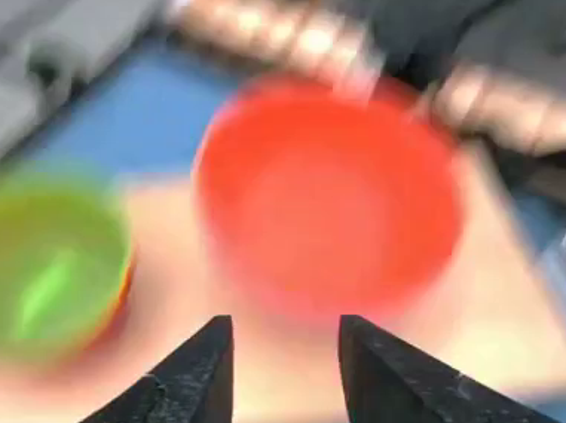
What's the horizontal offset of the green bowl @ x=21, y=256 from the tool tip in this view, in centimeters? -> Left 15.1 cm.
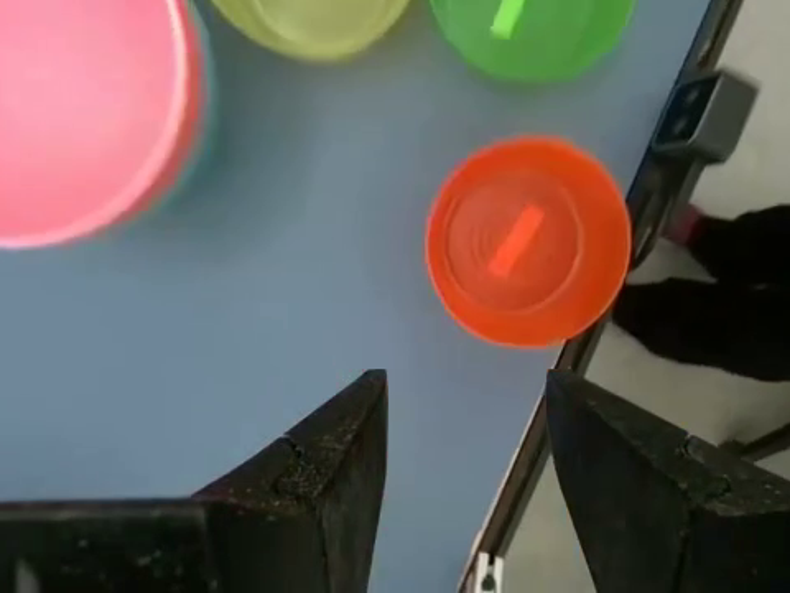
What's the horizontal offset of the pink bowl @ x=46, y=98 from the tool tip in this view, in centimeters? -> Left 19.0 cm.
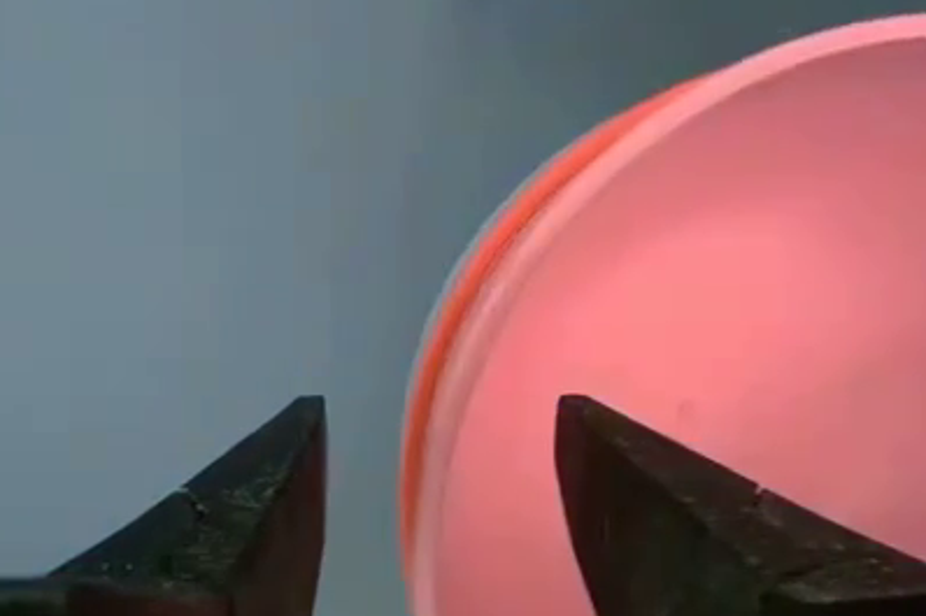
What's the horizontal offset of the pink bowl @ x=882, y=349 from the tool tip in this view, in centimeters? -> Right 9.5 cm.
